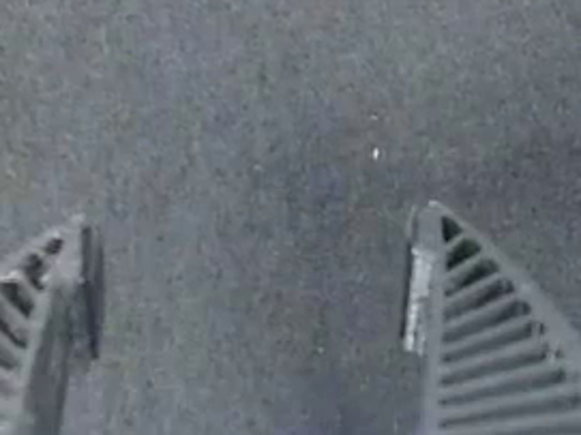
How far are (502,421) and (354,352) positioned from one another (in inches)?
2.65

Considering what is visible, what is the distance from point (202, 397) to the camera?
0.546ft

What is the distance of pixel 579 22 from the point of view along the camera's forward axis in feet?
0.588

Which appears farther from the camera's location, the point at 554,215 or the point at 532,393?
the point at 554,215

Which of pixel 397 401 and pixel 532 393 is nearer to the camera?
pixel 532 393

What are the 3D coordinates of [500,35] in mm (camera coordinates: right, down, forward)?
(38, -33, 178)

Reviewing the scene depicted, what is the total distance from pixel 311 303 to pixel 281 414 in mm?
19

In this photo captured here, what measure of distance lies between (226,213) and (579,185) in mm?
61

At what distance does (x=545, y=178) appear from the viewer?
0.573ft

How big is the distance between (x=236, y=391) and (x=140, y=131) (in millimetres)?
48

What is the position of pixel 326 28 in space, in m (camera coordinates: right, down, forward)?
(0.007, -0.035, 0.177)

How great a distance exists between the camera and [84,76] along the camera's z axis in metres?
0.174

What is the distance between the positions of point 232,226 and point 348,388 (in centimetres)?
3.3

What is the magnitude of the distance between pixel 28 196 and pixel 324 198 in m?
0.053

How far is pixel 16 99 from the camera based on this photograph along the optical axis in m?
0.173

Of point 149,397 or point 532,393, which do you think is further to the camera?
point 149,397

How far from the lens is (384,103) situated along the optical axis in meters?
0.176

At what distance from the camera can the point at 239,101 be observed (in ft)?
0.573

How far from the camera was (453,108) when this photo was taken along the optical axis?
176 mm

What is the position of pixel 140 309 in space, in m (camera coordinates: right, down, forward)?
(-0.026, 0.016, 0.168)

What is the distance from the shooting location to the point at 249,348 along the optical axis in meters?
0.168
